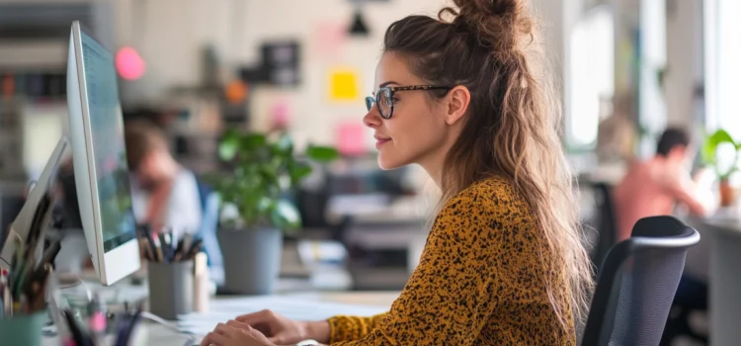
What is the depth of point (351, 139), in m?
8.29
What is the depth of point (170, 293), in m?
1.75
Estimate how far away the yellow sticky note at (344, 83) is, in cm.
832.0
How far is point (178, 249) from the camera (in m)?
1.80
